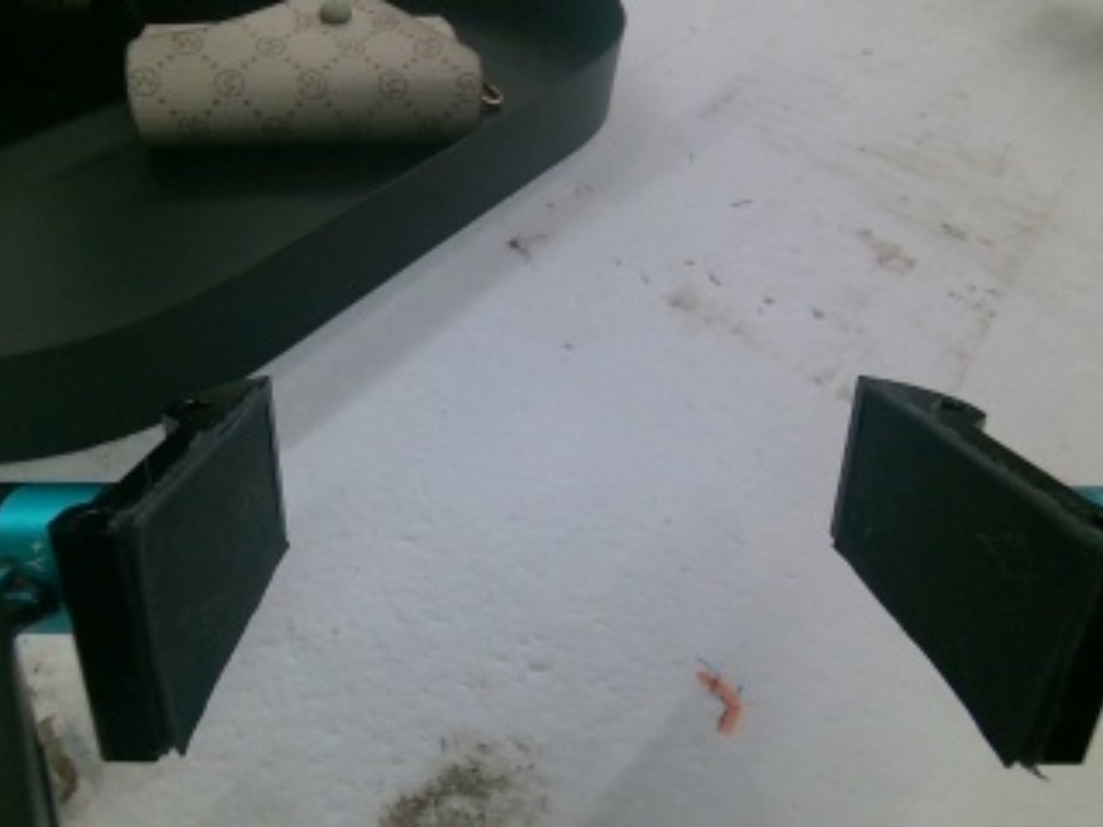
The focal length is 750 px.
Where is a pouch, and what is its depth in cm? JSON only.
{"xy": [301, 70], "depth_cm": 22.9}
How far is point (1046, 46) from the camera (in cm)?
35.8
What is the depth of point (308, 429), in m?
0.174
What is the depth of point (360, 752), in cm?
12.8
